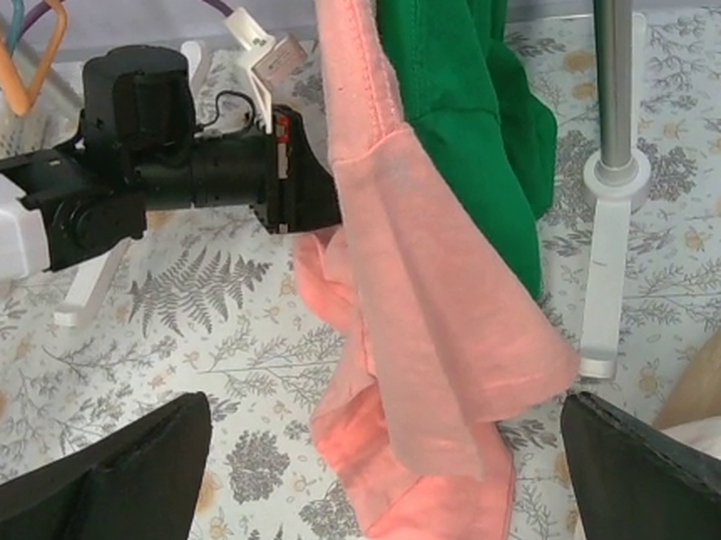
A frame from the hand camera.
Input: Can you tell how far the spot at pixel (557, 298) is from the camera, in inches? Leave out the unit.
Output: 21.7
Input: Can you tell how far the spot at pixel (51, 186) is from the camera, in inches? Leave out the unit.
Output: 17.4
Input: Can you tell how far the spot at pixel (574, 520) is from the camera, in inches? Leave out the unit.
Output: 18.3
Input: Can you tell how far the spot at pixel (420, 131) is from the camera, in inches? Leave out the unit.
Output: 9.7
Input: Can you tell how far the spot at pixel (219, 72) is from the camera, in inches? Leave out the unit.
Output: 31.9
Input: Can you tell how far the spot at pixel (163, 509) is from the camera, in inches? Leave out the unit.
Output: 4.7
